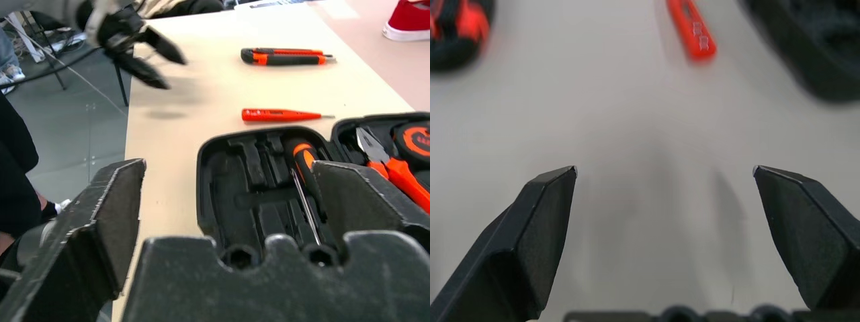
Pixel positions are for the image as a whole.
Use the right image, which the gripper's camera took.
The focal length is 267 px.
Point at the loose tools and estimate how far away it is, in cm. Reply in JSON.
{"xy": [692, 33], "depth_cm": 17.3}
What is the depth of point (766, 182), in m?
0.09
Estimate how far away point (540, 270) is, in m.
0.07
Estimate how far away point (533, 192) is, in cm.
7.1
